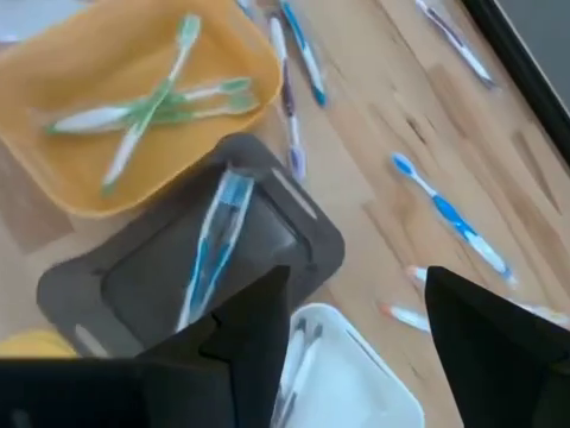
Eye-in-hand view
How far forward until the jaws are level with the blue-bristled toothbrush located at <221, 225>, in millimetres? 229
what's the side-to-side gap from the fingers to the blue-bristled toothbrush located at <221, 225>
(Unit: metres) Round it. left by 0.10
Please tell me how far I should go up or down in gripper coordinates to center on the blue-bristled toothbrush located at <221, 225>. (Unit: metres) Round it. down by 0.08
